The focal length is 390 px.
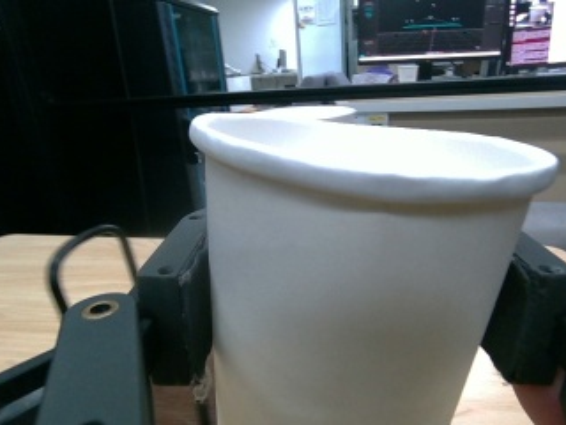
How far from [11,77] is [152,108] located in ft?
1.479

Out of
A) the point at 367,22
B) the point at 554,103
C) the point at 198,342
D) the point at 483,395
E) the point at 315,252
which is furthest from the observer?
the point at 367,22

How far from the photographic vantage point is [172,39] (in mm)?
1419

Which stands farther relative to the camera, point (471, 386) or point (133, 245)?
point (133, 245)

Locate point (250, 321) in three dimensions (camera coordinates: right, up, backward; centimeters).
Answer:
(-0.6, -1.9, -6.7)

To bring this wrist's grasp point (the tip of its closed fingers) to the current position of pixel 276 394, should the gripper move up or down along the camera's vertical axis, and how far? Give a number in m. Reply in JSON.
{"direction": "down", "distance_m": 0.026}

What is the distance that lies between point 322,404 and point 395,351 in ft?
0.054

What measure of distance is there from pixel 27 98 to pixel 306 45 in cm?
383.1

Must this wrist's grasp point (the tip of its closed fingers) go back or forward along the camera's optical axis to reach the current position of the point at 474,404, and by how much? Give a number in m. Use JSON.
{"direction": "forward", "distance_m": 0.139}

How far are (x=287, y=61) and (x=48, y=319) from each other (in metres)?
4.638

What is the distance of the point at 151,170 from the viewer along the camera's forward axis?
4.579 feet

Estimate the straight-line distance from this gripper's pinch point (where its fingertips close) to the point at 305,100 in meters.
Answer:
1.021

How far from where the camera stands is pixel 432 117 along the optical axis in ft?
4.528

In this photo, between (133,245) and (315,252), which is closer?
(315,252)

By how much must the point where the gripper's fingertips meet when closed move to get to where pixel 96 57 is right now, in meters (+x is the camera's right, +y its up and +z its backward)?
(-0.601, 0.494, -1.130)

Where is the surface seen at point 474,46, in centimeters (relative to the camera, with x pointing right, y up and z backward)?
(81.7, 70.4, -157.6)

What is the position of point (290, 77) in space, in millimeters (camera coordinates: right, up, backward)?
(102, 1597, -4532)

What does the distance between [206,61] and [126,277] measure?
1480 mm

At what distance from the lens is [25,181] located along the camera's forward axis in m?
1.379

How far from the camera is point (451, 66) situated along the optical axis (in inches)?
63.71

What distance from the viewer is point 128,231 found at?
1.482m

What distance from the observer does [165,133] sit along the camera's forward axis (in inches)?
54.35

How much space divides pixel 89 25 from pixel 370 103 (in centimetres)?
95.4

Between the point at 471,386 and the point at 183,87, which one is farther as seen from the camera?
the point at 183,87

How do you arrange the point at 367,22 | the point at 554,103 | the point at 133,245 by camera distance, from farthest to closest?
the point at 367,22 > the point at 554,103 > the point at 133,245

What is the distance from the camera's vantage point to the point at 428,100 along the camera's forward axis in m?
1.352

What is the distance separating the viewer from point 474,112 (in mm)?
1333
